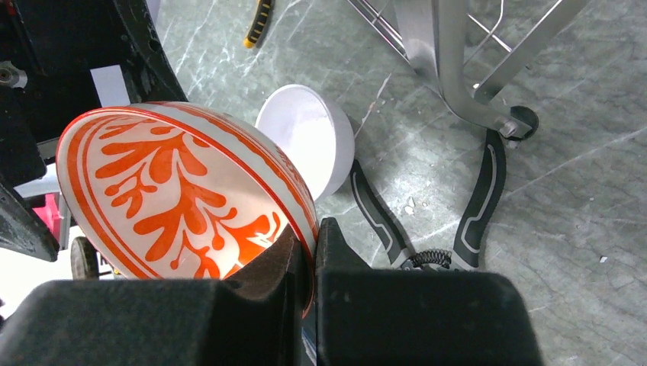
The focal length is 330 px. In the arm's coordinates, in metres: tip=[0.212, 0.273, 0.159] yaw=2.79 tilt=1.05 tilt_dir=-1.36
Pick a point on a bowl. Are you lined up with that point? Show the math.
Bowl: pixel (304, 122)
Going straight down, the gripper lands at: (452, 199)
Gap right in the image ≈ -0.143 m
Gap up in the image ≈ 0.069 m
Image right, in the arm's axes = (cos(yaw), sin(yaw)) = (cos(2.79), sin(2.79)) = (-0.939, 0.344)
Image up, in the arm's axes = (-sin(yaw), cos(yaw)) = (-0.344, -0.939)
Move = gap right · image right + gap up · image up = -0.143 · (-0.939, 0.344) + 0.069 · (-0.344, -0.939) = (0.111, -0.114) m
Target = tip + move = (0.212, 0.273) + (0.111, -0.114) = (0.323, 0.159) m
Length of the move = √(0.111² + (-0.114)²) = 0.159 m
Lined up (within 0.02 m)? 0.159 ≥ 0.02, so no
